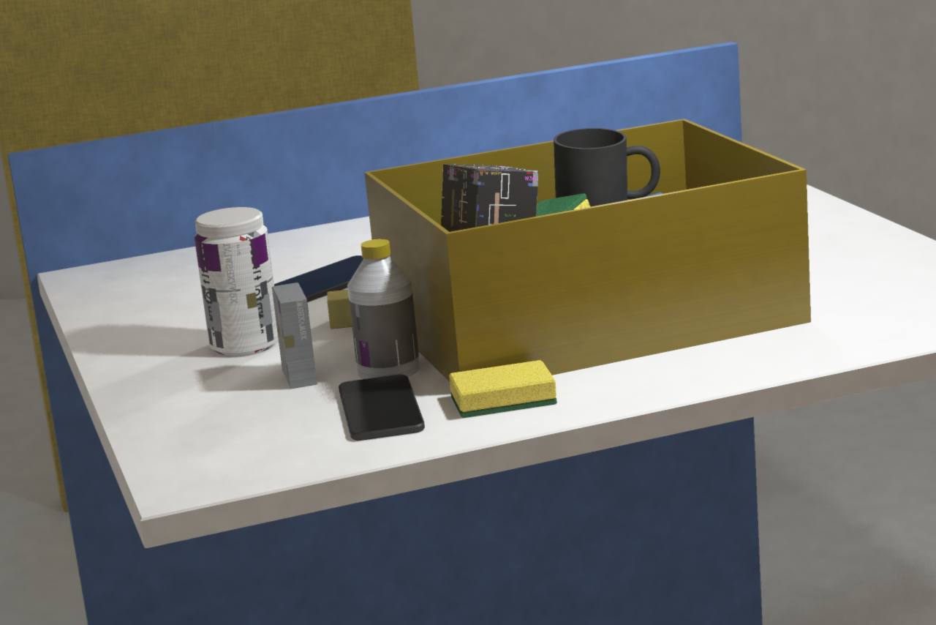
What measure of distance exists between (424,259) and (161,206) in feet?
2.170

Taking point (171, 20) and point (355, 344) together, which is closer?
point (355, 344)

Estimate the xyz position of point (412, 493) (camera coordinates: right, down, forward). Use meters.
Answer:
(-0.081, 0.265, 2.721)

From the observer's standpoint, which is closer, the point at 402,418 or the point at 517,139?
the point at 402,418

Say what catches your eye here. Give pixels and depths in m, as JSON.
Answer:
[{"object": "sponge", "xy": [502, 388], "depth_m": 1.830}, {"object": "jar", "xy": [236, 280], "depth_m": 2.035}]

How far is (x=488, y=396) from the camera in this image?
1.829m

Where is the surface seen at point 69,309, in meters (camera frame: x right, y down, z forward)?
(-0.490, -0.003, 2.289)

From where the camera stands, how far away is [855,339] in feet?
6.379

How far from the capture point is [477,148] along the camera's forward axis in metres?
2.604

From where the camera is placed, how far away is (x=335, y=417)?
1864mm

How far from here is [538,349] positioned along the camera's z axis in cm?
191.0

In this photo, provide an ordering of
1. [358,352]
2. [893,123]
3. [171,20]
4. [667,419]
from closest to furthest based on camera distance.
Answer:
[667,419], [358,352], [171,20], [893,123]

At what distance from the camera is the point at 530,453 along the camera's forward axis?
1.777 meters

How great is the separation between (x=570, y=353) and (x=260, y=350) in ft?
1.204

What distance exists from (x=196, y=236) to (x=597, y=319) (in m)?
0.461

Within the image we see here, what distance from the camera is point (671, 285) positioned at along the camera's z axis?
194.0 centimetres

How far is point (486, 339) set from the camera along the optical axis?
188.8 centimetres

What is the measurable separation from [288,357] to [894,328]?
640 mm
